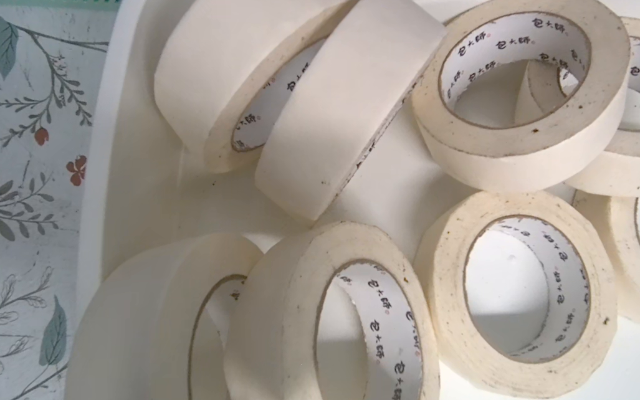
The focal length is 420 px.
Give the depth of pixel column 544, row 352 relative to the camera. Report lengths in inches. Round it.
10 in
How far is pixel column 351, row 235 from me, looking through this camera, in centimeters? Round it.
20 cm
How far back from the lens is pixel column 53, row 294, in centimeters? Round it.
24 cm
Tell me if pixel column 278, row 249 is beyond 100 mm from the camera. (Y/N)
Y
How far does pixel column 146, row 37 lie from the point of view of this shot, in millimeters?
197 mm
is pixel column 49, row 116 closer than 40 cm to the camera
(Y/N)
Y
